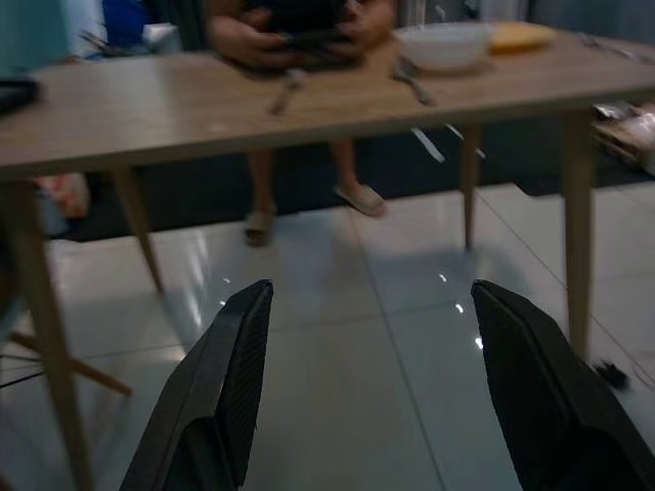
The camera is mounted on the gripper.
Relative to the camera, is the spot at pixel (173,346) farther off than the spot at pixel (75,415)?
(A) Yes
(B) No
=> A
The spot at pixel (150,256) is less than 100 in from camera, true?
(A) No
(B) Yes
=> B
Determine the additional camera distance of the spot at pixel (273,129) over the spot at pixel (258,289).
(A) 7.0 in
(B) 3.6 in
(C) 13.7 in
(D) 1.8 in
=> C
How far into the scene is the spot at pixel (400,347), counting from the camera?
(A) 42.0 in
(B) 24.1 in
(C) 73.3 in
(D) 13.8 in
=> A
